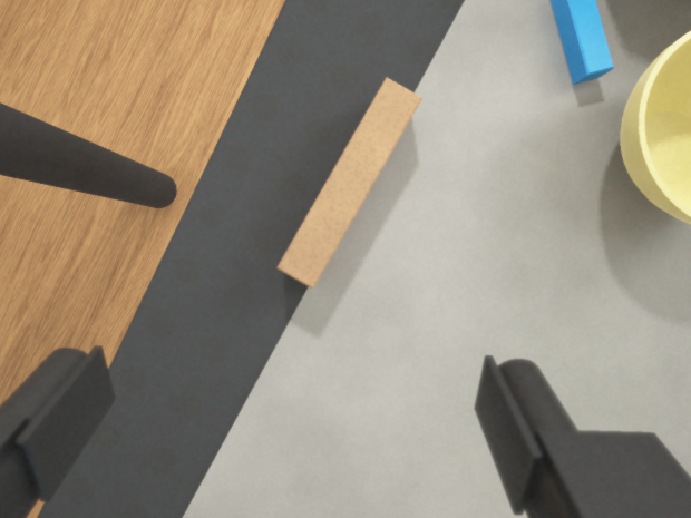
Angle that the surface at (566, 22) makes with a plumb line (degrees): 0
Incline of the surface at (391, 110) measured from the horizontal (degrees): 0
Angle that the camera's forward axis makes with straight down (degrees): 3
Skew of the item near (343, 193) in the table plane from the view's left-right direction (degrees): 60
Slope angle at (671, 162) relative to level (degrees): 0
